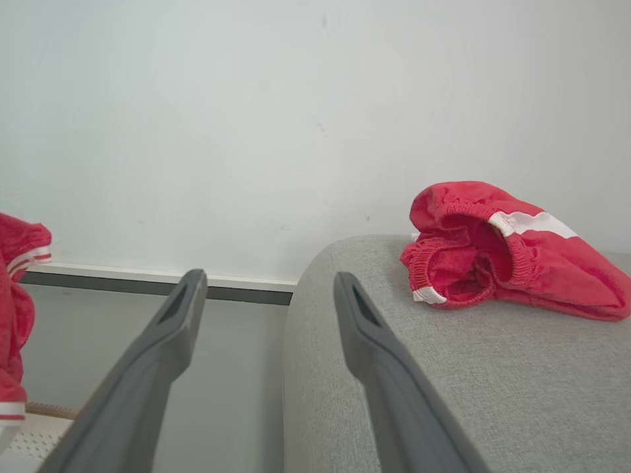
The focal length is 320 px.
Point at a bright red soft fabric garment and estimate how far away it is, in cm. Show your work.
Position in the image: (494, 251)
Edges: (414, 241), (602, 255)
Span in pixels = sqrt((602 - 414)^2 + (255 - 241)^2) = 189 px
Physical span: about 17.0 cm
Depth = focal length * physical span / span in pixels = 320 * 17.0 / 189 = 28.8 cm
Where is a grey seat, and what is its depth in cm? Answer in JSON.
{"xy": [568, 389], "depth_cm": 22.2}
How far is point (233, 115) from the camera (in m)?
0.588
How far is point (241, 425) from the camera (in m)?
0.555
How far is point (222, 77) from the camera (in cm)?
55.6
